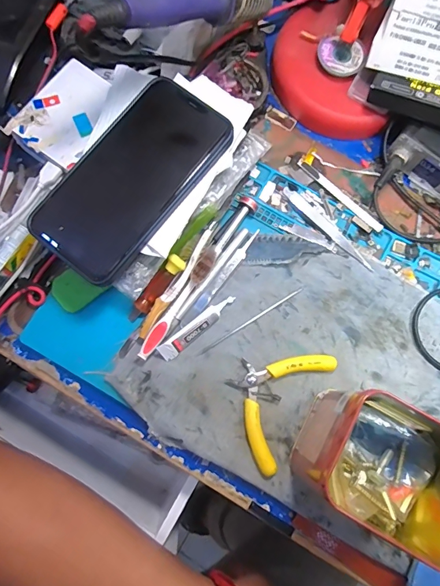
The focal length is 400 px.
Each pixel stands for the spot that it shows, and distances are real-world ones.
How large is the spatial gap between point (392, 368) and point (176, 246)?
0.212 meters

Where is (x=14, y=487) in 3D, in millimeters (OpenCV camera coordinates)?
(-145, 138, 280)

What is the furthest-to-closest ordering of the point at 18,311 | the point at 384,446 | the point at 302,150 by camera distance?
1. the point at 302,150
2. the point at 18,311
3. the point at 384,446

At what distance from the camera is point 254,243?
352 mm

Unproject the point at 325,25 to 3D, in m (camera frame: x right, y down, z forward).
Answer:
(0.105, -0.267, 0.393)

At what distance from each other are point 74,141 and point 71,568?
1.082ft

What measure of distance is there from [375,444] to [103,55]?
0.322m

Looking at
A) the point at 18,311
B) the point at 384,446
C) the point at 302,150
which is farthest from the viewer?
the point at 302,150

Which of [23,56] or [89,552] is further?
[23,56]

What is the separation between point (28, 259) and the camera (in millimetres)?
332

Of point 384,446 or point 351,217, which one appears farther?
point 351,217

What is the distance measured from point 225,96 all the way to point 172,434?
0.278 m

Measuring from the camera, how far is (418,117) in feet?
1.132

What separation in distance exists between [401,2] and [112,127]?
238 millimetres

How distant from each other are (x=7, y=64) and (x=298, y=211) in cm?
30.0

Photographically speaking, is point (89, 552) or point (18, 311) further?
point (18, 311)

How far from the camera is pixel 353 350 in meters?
0.342

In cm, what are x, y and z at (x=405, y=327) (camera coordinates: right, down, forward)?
(16.3, 3.0, 34.7)

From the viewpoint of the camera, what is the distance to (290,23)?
39.0cm

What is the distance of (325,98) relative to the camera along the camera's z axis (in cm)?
37.5

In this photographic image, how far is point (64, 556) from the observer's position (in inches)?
11.16

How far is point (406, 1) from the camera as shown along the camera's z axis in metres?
0.296

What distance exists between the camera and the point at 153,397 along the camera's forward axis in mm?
325
